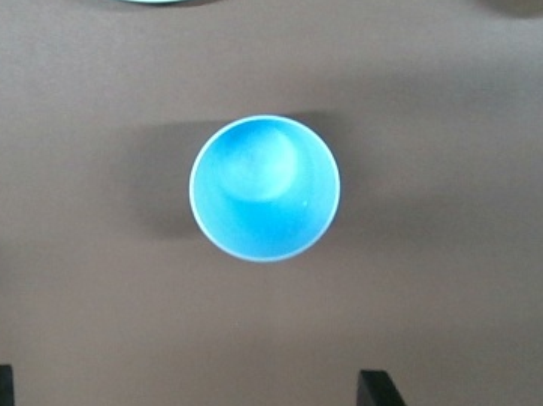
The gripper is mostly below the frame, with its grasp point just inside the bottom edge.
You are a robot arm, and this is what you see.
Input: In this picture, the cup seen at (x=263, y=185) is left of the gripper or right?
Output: right
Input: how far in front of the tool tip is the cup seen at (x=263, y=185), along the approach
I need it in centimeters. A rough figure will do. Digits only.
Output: 22
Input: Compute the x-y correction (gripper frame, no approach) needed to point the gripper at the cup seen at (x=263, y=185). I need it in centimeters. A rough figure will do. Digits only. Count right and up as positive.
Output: 4, 4
